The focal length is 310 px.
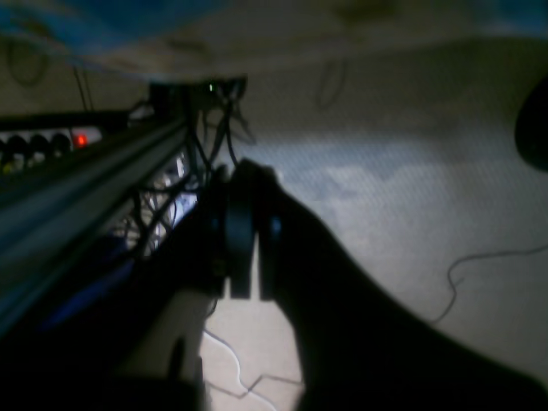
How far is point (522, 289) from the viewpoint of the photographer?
0.78 meters

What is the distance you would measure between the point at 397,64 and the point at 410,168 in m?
0.20

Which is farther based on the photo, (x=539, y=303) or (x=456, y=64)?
(x=539, y=303)

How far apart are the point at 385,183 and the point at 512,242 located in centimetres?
33.5

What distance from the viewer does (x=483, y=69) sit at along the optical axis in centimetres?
58.8

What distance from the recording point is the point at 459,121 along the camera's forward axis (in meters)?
0.63

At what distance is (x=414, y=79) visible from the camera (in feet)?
1.93

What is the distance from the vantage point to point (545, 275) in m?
0.77

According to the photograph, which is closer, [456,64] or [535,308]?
[456,64]

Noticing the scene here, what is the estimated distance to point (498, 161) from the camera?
2.182ft

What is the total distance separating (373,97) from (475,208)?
13.24 inches

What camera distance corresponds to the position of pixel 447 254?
0.74 meters

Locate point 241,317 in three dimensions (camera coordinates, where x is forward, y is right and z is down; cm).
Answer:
(76.4, -8.2, 27.6)

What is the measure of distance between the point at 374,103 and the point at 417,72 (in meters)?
0.09

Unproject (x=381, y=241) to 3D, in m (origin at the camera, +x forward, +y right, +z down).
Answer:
(0.713, 0.234, 0.079)

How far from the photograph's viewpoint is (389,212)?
2.258 feet

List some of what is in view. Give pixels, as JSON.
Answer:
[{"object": "metal frame rail", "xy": [24, 188]}]
